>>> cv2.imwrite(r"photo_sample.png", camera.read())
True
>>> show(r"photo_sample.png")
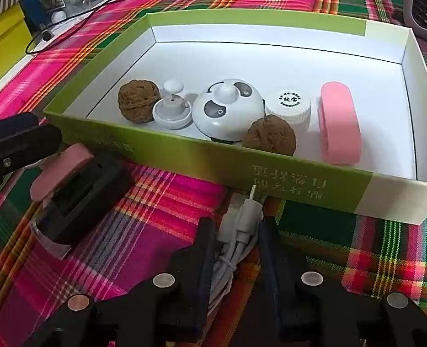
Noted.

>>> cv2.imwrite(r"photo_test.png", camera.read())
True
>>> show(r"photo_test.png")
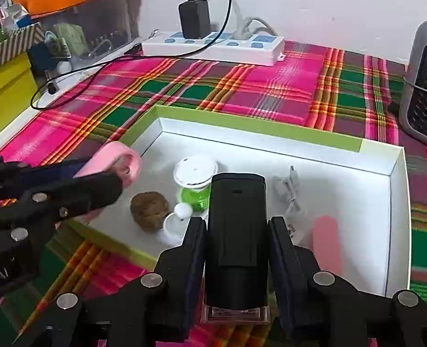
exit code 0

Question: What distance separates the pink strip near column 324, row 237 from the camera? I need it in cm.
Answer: 17

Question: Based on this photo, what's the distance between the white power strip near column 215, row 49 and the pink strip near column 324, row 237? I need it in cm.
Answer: 36

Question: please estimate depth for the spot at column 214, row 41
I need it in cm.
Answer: 41

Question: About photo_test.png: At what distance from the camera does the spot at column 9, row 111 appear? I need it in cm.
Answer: 39

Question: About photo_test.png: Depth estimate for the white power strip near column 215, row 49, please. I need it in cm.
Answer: 42

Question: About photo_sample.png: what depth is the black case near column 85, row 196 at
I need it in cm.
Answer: 14

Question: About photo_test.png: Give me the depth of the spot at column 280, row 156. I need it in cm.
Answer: 25

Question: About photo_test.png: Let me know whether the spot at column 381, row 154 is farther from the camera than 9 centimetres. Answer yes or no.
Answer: yes

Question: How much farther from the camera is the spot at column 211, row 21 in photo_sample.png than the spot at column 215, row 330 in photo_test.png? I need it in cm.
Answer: 7

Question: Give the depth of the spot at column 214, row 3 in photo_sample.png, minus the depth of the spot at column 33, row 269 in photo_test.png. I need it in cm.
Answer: 24

